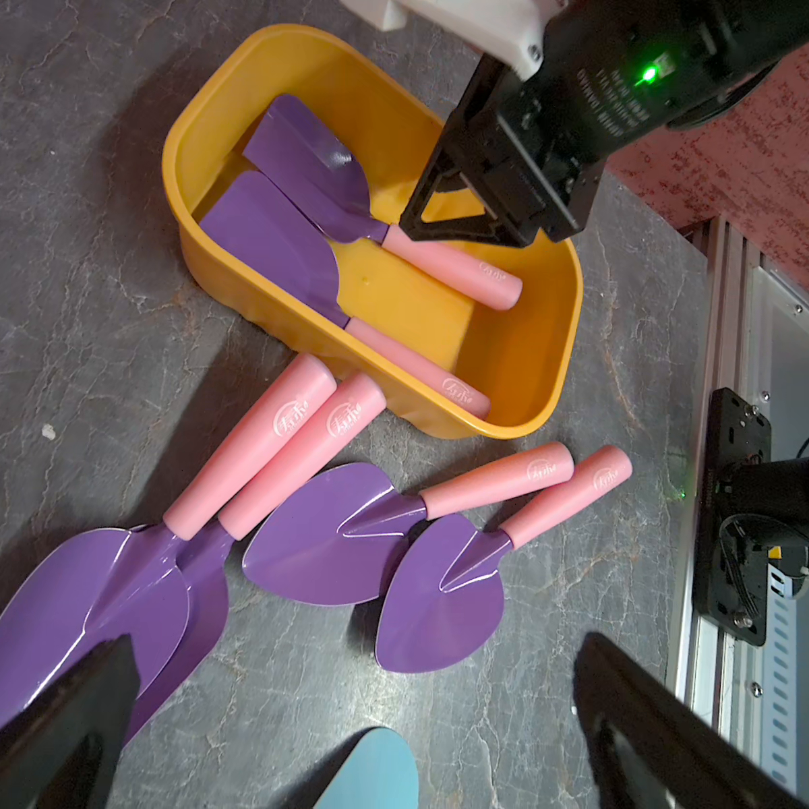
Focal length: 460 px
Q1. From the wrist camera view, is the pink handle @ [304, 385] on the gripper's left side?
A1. Yes

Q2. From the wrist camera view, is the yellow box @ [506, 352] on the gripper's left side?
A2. No

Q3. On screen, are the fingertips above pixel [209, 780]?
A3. Yes

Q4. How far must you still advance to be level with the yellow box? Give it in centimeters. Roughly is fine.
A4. About 23 centimeters

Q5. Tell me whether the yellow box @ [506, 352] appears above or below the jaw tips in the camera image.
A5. Above

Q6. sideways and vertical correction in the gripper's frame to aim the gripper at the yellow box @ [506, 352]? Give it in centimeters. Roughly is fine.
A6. 11 centimeters to the right; 3 centimeters down

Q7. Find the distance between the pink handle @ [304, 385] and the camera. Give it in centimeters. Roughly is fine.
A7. About 22 centimeters

